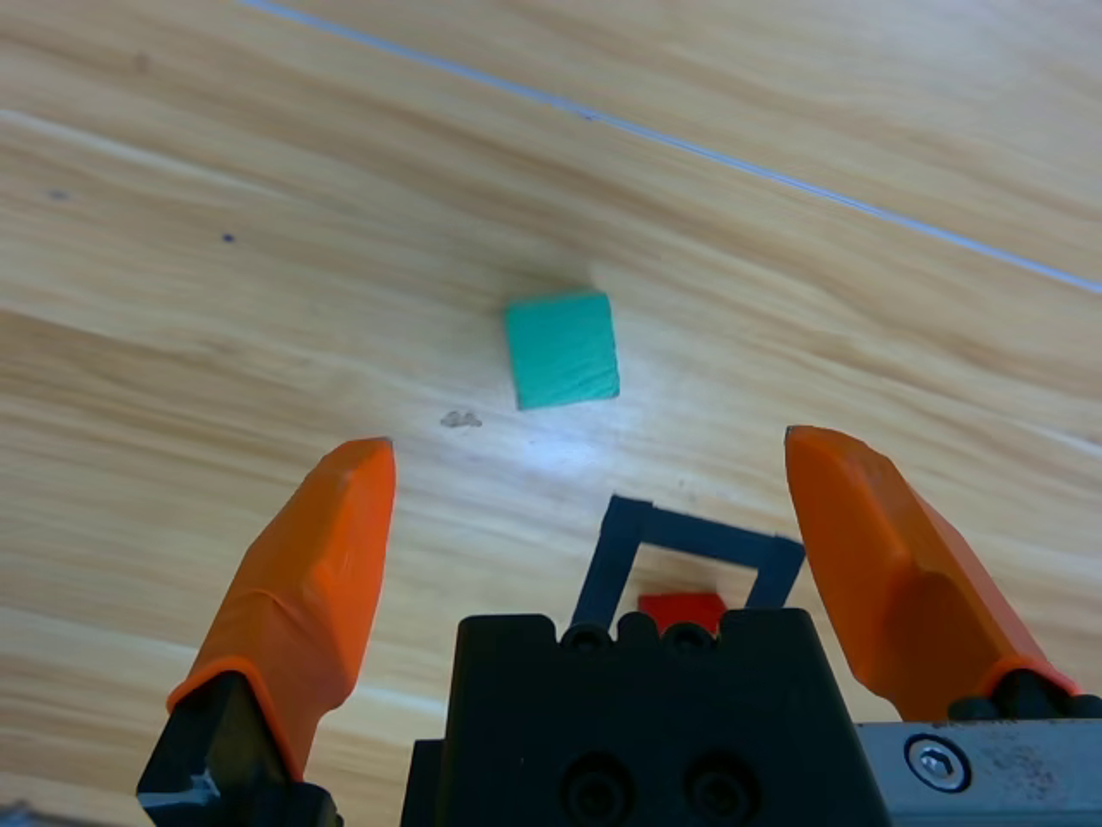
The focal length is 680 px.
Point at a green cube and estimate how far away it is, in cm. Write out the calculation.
Location: (560, 335)
Endpoints: (555, 297), (568, 402)
Size in pixels = √((568 − 555)² + (402 − 297)²) = 106 px
Physical size ≈ 4.0 cm
Depth = focal length × physical size / size in pixels = 680 × 4.0 / 106 = 25.7 cm
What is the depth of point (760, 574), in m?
0.333
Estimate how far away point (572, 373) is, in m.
0.258
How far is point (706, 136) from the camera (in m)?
0.278
